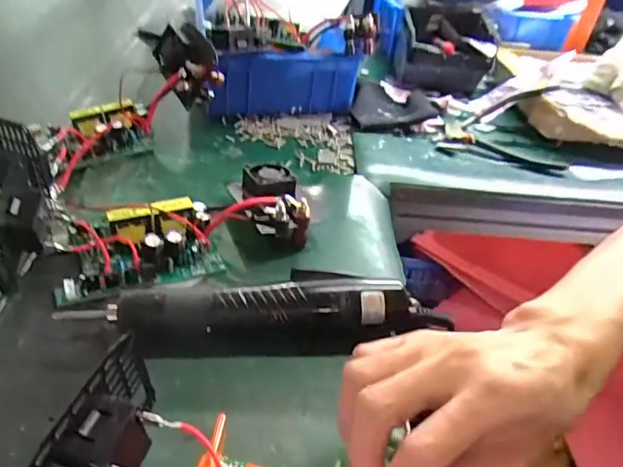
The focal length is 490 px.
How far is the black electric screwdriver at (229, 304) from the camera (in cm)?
33.6
